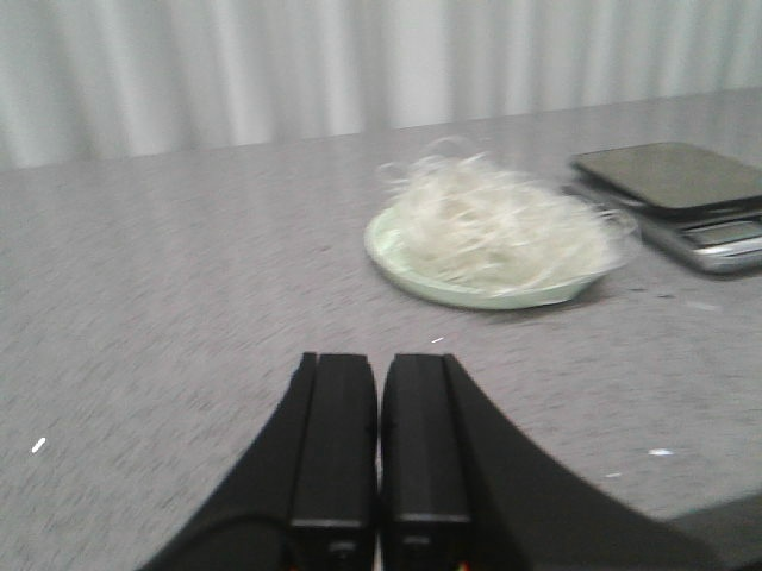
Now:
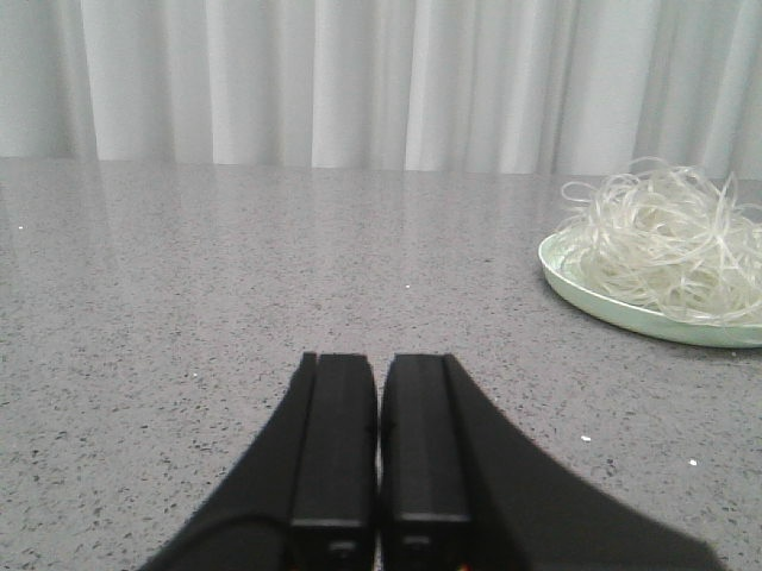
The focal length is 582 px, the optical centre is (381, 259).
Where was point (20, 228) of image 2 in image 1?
out of view
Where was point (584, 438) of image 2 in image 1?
hidden
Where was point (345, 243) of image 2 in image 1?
[182, 252]
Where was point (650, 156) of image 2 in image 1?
[467, 100]
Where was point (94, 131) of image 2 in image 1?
out of view
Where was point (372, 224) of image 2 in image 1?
[207, 222]
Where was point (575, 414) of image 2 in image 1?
hidden
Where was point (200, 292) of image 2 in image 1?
[29, 346]
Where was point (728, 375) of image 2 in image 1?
[530, 334]
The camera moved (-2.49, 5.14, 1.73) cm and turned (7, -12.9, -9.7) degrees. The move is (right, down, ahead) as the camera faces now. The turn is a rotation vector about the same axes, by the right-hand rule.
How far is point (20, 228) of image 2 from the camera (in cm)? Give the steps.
In image 1: out of view, so can't triangulate
Depth ≈ 51.4 cm
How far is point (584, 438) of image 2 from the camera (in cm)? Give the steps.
In image 1: hidden, so can't triangulate
Depth ≈ 26.3 cm
